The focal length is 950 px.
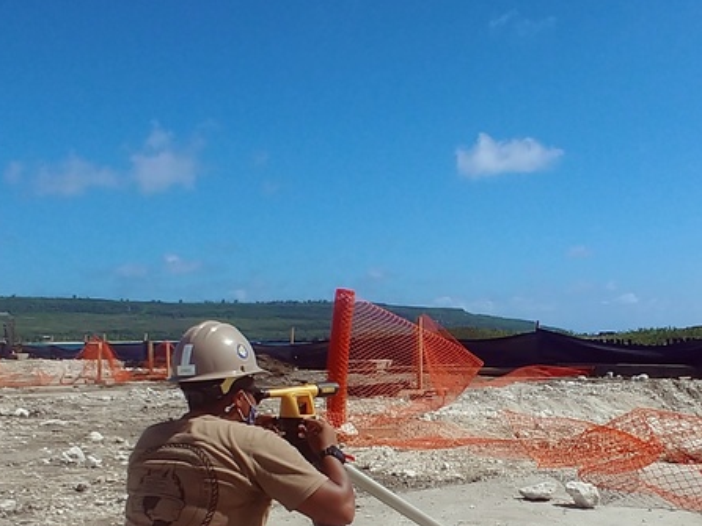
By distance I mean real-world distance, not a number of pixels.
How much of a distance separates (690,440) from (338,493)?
790 centimetres

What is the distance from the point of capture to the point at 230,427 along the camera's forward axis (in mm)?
3540

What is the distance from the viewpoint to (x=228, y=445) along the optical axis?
350cm

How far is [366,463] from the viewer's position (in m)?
9.12

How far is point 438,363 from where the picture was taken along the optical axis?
15.3m

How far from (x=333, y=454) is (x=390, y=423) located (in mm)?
8174

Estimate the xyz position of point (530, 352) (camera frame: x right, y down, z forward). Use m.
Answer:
(4.11, 2.07, 21.41)

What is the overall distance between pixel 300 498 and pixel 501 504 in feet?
13.1

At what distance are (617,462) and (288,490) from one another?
6051mm

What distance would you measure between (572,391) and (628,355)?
439cm

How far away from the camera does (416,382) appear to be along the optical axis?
14.6 meters

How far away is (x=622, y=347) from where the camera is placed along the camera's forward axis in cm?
1994

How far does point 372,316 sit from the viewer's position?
13587 mm

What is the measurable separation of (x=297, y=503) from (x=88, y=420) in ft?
40.3

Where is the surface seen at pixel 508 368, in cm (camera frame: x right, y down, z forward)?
(359, 241, 2130)

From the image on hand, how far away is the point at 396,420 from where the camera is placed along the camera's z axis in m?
12.0

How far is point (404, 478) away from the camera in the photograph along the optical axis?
8417mm

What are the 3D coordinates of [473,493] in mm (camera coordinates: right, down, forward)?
(999, 1892, 7551)
